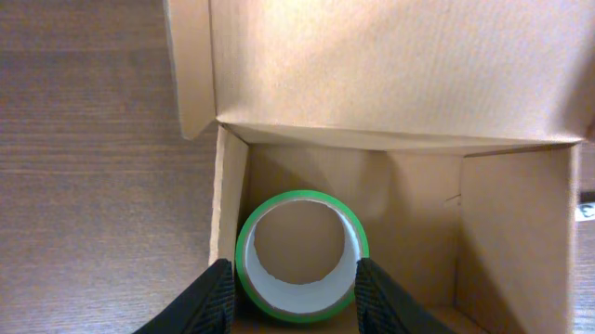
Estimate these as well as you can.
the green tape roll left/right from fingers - Right by 0.001 meters
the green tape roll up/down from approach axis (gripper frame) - Down by 0.110 meters
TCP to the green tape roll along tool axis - 0.080 meters
